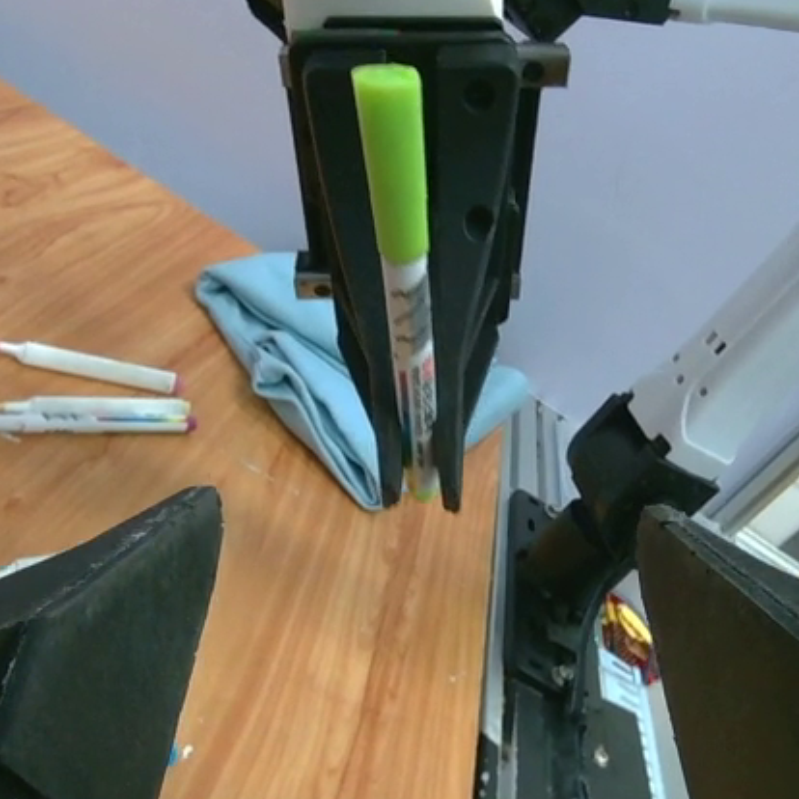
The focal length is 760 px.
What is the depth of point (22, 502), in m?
0.349
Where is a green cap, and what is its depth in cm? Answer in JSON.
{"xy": [385, 87], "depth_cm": 13.1}
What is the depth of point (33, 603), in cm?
8.6
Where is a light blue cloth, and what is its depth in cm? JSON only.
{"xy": [276, 332], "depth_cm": 55.5}
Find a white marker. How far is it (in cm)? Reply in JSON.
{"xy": [33, 354], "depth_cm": 41.7}
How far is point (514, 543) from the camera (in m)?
0.559
